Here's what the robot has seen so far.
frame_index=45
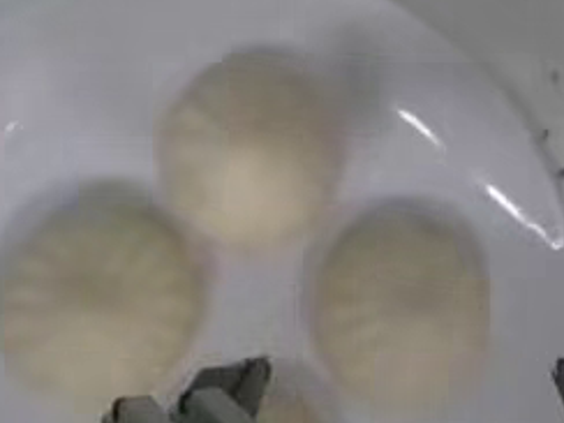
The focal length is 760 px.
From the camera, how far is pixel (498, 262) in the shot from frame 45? 0.338 m
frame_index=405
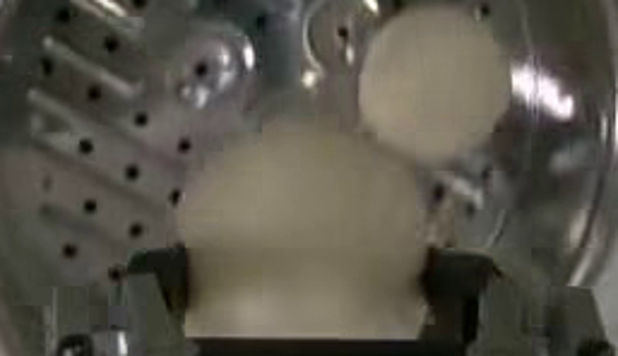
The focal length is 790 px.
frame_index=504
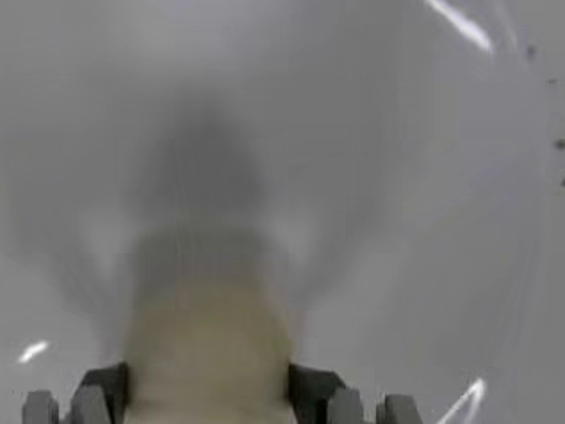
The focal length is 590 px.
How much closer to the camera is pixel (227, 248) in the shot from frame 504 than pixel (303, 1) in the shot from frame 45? 0.075 m
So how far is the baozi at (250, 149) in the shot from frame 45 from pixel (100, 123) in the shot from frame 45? 0.063 m
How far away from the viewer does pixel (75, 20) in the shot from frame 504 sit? 0.236 m
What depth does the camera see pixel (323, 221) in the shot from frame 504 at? 0.269 m
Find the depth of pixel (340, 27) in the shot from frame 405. 0.386 m
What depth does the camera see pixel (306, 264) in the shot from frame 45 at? 0.333 m
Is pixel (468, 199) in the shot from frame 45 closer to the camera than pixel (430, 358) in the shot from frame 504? no
